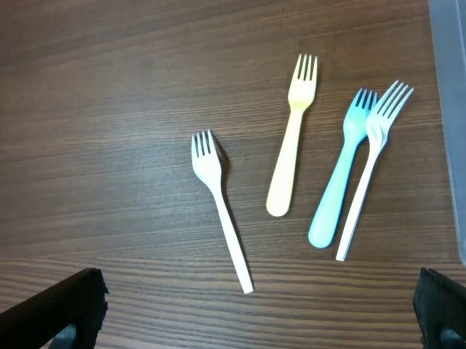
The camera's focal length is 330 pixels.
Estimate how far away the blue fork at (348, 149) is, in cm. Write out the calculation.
Physical size ~ 15.9 cm
Edges: (317, 247), (367, 90)
Size in the image = sqrt((367 - 317)**2 + (247 - 90)**2) = 165 px
Distance = focal length * physical size / size in the image = 330 * 15.9 / 165 = 31.8 cm
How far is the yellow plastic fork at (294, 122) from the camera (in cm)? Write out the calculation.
Physical size ~ 16.5 cm
Edges: (274, 215), (310, 55)
Size in the image = sqrt((310 - 274)**2 + (215 - 55)**2) = 164 px
Distance = focal length * physical size / size in the image = 330 * 16.5 / 164 = 33.2 cm
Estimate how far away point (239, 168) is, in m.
0.330
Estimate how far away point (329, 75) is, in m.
0.327
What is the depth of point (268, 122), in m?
0.332
